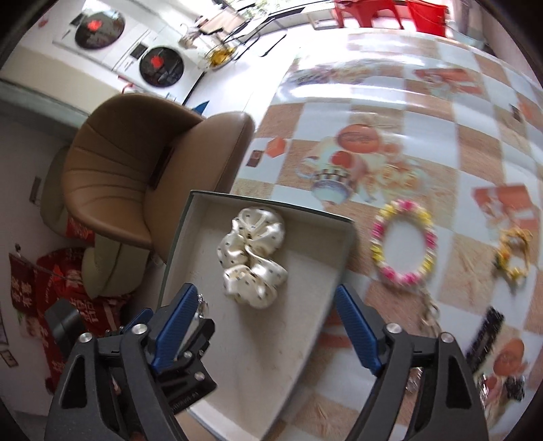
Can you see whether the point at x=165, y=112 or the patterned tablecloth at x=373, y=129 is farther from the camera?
The point at x=165, y=112.
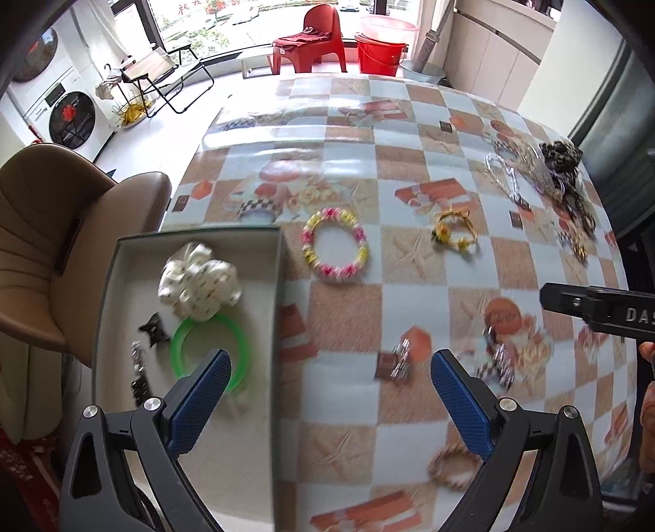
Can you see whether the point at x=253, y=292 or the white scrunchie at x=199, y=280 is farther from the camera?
The point at x=253, y=292.
